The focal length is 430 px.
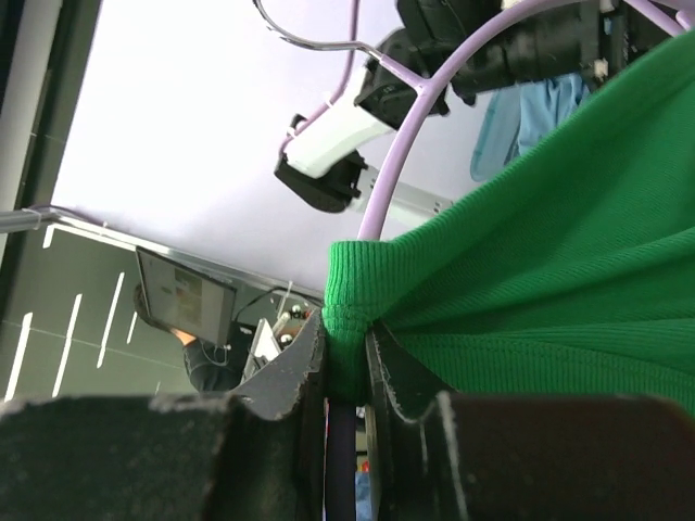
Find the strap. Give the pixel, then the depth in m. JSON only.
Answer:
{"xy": [565, 216], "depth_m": 0.188}

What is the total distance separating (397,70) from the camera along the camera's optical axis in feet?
1.20

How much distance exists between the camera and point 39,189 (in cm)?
235.5

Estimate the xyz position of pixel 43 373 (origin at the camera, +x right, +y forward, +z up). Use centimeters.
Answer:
(-182.9, 249.7, -64.7)

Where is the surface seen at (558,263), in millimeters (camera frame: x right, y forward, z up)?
(87, 178, 1)

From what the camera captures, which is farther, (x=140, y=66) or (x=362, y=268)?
(x=140, y=66)

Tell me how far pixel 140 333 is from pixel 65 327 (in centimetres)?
43.5

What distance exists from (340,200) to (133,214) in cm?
59.3

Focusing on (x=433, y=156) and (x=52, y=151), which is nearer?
(x=433, y=156)

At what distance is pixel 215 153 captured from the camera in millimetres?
940

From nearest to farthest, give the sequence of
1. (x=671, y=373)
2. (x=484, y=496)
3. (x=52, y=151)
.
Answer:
(x=484, y=496) < (x=671, y=373) < (x=52, y=151)

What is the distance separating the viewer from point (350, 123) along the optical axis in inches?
17.85

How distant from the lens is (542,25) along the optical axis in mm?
312

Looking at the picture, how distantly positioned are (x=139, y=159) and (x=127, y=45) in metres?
0.24

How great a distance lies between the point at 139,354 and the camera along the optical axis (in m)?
2.49

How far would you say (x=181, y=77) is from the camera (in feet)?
2.98

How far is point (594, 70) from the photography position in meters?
0.29

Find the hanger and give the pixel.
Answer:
(402, 152)

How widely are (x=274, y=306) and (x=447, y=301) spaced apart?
0.88m
